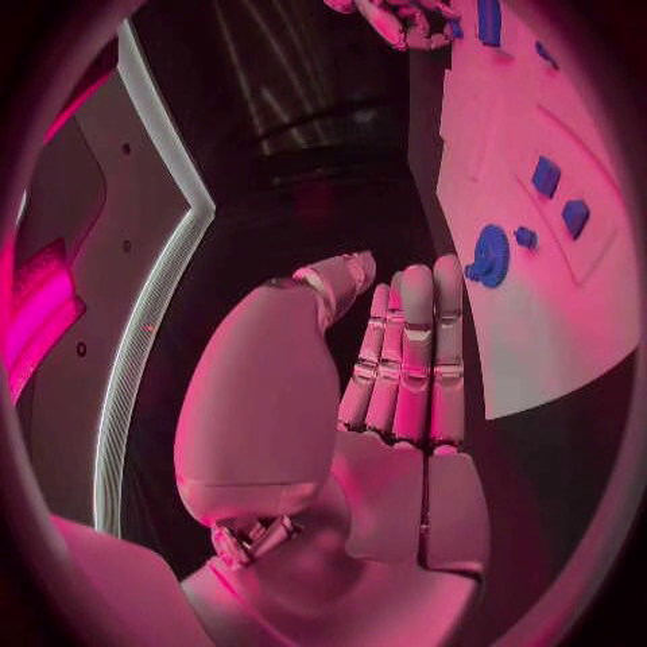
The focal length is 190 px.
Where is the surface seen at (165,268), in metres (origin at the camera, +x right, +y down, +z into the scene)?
(-1.157, -0.321, 0.998)

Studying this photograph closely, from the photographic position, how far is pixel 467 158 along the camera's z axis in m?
0.16

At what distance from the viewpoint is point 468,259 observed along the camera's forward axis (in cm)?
21.3

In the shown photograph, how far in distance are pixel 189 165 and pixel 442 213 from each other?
1857mm

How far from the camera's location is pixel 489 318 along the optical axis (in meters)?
0.16

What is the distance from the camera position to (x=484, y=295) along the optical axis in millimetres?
174

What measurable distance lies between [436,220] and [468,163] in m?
0.18

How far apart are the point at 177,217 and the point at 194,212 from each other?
0.504 feet

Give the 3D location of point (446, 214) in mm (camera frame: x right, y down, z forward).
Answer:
(225, -162, 273)

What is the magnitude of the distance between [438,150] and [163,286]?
1553 mm

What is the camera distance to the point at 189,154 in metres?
1.08

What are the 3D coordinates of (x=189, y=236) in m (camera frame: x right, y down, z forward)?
(-1.073, -0.556, 1.148)

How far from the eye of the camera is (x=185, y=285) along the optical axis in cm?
105.3

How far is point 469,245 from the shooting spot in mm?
203

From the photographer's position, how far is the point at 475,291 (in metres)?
0.20

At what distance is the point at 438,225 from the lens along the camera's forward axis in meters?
0.33

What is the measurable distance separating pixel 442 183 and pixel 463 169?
96mm
